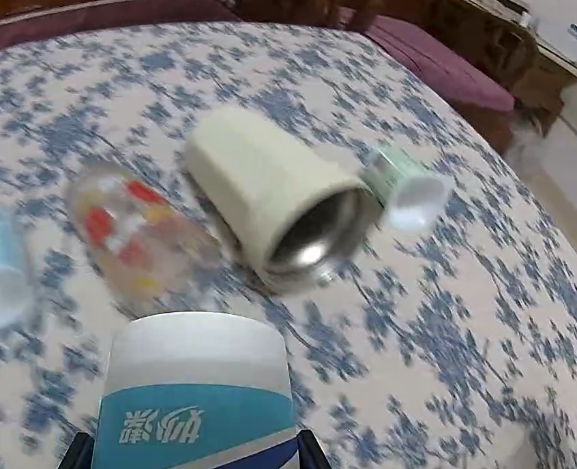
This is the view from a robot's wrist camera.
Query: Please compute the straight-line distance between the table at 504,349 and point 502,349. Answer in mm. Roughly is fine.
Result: approx. 2 mm
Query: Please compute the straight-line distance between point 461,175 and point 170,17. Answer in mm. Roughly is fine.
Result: approx. 809 mm
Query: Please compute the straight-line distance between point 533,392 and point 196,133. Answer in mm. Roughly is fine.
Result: approx. 343 mm
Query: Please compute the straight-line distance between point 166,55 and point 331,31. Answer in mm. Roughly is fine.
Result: approx. 362 mm
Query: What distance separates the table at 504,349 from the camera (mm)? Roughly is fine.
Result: approx. 319 mm
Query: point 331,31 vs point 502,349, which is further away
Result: point 331,31
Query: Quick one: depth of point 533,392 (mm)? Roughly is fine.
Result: approx. 299 mm
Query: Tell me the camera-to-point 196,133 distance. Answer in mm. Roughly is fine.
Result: approx. 304 mm
